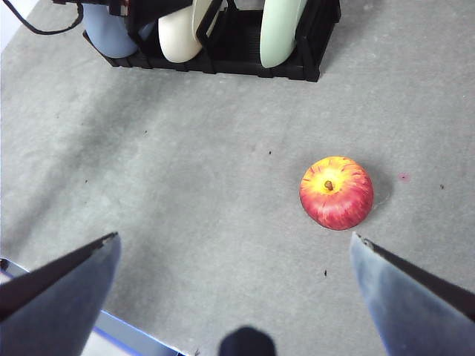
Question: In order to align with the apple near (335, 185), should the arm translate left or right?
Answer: It's right for the apple near (335, 185).

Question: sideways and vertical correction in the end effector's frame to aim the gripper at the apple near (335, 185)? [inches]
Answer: Shift 3.5in right and 2.1in down.

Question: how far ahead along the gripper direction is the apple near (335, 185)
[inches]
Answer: Approximately 7.2in.

